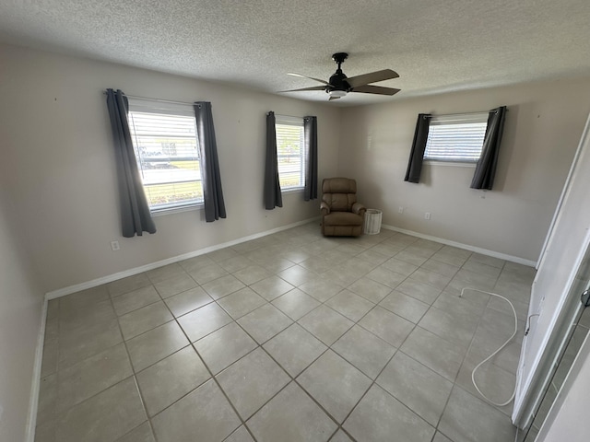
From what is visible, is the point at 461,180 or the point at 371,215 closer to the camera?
the point at 461,180

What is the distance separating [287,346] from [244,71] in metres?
2.85

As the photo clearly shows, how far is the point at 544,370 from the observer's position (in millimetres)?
1159

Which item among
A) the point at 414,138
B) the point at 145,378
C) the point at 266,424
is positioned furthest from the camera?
the point at 414,138

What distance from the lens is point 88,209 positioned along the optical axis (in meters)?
2.48

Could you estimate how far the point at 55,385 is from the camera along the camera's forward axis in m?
1.54

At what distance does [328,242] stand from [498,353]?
244cm

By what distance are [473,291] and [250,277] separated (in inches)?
102

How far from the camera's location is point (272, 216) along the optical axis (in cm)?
429

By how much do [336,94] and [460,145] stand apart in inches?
100.0

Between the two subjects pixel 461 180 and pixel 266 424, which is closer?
pixel 266 424

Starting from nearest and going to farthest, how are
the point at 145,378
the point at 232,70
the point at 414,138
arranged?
the point at 145,378 → the point at 232,70 → the point at 414,138

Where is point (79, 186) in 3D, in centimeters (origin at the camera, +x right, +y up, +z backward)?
(-225, 36, -239)

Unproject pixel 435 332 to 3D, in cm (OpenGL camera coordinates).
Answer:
(123, -98, -200)

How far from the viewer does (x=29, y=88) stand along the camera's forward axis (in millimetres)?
2035

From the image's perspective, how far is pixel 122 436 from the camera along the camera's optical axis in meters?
1.27

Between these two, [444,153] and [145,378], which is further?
[444,153]

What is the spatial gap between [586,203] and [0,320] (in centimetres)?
356

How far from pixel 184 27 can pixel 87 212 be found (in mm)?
2116

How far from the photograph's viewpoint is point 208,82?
9.96 feet

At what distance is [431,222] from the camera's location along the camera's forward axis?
400 cm

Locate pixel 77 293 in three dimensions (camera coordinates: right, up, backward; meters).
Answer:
(-2.37, -0.79, -2.50)

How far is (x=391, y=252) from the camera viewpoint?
355 centimetres
